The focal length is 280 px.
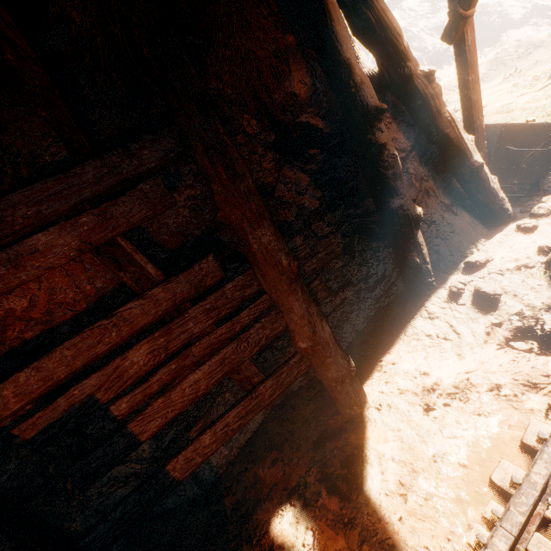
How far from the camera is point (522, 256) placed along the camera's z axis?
3602 millimetres

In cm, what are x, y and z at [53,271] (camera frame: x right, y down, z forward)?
(-171, -3, 213)

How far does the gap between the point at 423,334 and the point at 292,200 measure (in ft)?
7.64

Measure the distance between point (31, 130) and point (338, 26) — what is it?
9.52ft

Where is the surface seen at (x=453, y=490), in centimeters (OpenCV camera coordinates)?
(132, 159, 204)

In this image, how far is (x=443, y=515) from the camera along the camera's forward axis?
194cm

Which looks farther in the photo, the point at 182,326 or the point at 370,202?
the point at 370,202

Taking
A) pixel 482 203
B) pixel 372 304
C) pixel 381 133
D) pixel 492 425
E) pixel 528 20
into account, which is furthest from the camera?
pixel 528 20

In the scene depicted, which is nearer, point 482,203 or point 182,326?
point 182,326

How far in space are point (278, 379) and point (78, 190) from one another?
7.52 feet

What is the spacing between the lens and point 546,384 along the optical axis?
2.38 metres

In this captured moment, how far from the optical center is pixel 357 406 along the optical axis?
2887mm

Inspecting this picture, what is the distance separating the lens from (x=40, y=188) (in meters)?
1.81

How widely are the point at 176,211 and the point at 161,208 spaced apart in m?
0.50

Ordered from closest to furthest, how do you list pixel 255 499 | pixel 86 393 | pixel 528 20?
pixel 86 393, pixel 255 499, pixel 528 20

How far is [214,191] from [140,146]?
0.62m

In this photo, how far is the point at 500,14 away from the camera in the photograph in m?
36.4

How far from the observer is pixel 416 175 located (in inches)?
152

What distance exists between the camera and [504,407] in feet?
7.72

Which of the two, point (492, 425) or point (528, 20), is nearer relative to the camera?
point (492, 425)

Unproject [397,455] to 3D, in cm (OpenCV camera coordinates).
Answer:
(105, 154, 236)

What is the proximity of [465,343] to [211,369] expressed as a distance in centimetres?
282

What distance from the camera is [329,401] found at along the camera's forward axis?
131 inches
